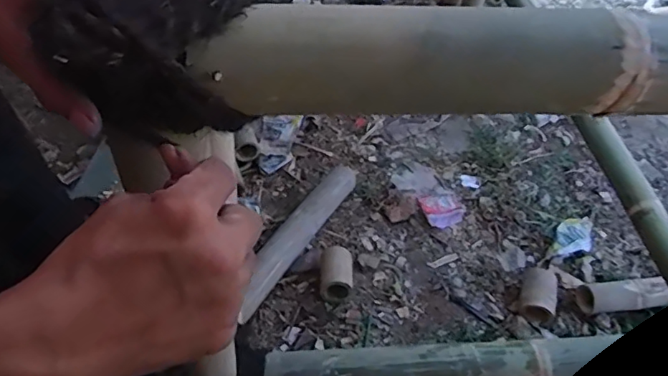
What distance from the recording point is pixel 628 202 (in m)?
1.07

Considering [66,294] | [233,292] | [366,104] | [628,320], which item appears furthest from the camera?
[628,320]

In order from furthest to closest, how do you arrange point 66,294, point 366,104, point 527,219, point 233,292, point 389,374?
point 527,219 → point 389,374 → point 366,104 → point 233,292 → point 66,294

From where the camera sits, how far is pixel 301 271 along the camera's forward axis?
3.878 feet

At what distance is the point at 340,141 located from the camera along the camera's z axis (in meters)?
1.46

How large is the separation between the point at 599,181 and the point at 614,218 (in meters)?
0.12

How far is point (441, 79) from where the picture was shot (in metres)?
0.33

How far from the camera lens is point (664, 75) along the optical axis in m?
0.34

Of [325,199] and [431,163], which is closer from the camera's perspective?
[325,199]

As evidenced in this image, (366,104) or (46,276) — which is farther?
(366,104)

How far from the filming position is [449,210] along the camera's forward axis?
132.1cm

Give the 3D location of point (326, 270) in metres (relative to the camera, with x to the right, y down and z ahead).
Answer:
(-0.016, 0.173, 1.122)

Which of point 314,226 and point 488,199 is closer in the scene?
point 314,226

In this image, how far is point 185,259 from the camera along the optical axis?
0.778 ft

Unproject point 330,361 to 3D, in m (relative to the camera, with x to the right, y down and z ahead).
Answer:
(-0.005, 0.252, 0.777)

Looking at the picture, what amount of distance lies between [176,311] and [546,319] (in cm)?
103.4

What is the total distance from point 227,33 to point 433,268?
1021 millimetres

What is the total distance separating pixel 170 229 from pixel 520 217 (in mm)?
1230

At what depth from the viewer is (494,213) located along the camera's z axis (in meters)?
1.35

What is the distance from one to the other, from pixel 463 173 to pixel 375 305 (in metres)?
0.47

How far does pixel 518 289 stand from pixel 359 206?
416 millimetres

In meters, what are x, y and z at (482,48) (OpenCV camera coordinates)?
(0.090, -0.084, 0.322)

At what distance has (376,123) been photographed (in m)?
1.49
